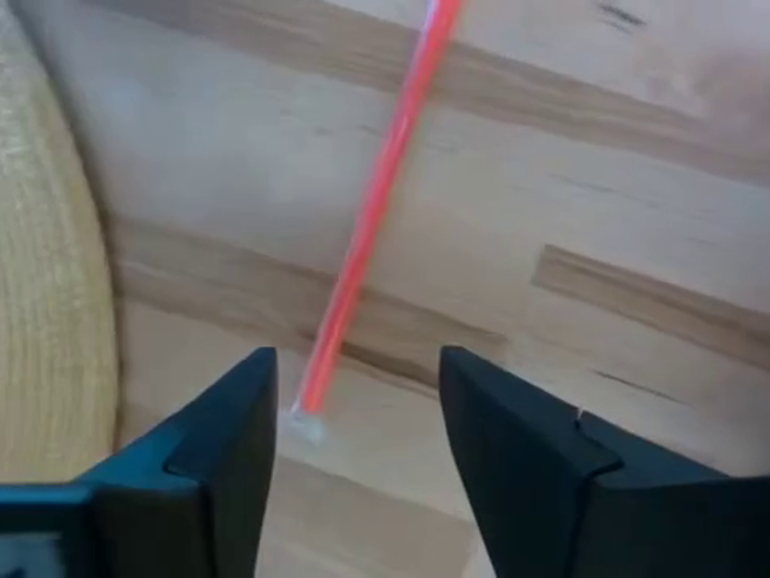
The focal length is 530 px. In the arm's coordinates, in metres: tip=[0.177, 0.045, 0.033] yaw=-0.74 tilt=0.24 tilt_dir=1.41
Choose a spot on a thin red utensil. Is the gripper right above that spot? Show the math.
Thin red utensil: pixel (315, 390)
Going straight down, the gripper lands at: (378, 323)
Error right in the picture: about -0.019 m
Error up in the picture: about -0.022 m
Picture right, in the arm's axes = (cos(yaw), sin(yaw)) = (cos(-0.74), sin(-0.74)) = (0.738, -0.674)
Picture up, in the arm's axes = (-sin(yaw), cos(yaw)) = (0.674, 0.738)
Move = error right * picture right + error up * picture up = -0.019 * (0.738, -0.674) + (-0.022) * (0.674, 0.738) = (-0.029, -0.003) m
Target = tip + move = (0.177, 0.045) + (-0.029, -0.003) = (0.148, 0.042) m
Length of the move = sqrt((-0.029)^2 + (-0.003)^2) = 0.029 m
Lined up (within 0.02 m)? 0.029 >= 0.02, so no
